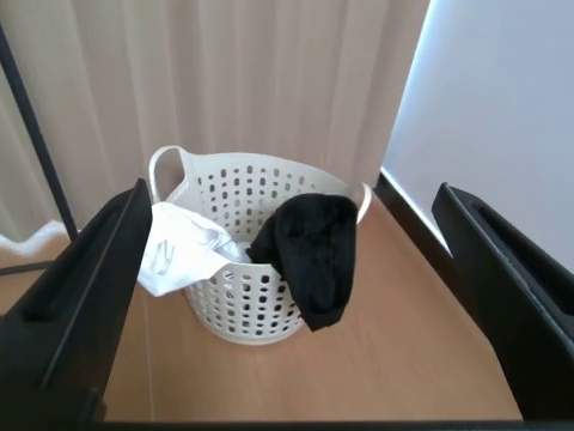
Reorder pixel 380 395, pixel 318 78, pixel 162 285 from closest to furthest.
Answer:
pixel 162 285
pixel 380 395
pixel 318 78

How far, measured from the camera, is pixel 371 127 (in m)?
1.264

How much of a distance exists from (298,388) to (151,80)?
81.7cm

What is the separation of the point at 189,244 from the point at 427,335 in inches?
26.33

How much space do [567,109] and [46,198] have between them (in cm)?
128.6

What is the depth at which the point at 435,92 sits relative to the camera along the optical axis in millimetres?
1084

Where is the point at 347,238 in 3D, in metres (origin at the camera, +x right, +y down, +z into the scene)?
(0.106, 0.041, 0.688)

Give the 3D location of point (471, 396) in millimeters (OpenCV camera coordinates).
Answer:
(421, 414, 896)

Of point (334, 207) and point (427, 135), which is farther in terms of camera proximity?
point (427, 135)

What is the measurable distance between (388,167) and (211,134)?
62.9cm

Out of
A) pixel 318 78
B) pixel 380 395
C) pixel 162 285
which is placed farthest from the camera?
pixel 318 78

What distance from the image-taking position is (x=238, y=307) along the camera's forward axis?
79.1 centimetres

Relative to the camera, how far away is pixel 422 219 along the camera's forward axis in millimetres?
1210

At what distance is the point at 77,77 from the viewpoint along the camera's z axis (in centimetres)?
91.9

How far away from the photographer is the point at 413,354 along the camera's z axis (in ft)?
3.166

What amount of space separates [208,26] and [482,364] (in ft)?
3.408

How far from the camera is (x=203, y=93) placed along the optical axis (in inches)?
39.10

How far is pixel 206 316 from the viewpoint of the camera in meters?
0.882

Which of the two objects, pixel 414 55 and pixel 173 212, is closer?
pixel 173 212

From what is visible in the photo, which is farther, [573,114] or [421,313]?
[421,313]

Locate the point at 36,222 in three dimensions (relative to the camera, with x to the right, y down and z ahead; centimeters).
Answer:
(-75.2, 2.0, 111.8)

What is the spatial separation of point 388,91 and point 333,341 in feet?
2.438

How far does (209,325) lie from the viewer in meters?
0.902
